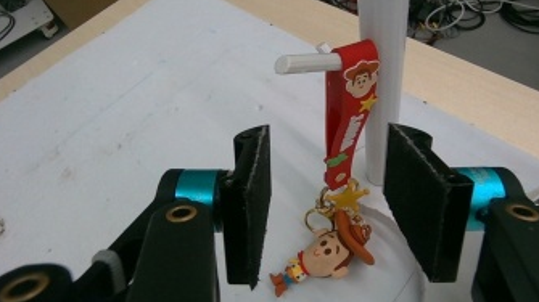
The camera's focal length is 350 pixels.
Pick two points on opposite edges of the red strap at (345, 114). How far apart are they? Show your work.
True size ≈ 1.9 cm
Endpoints: (326, 114), (366, 115)
Size in pixels = sqrt((366 - 326)^2 + (115 - 114)^2) = 40 px
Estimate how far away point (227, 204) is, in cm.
7.9
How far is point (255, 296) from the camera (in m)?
0.238
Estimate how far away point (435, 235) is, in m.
0.080
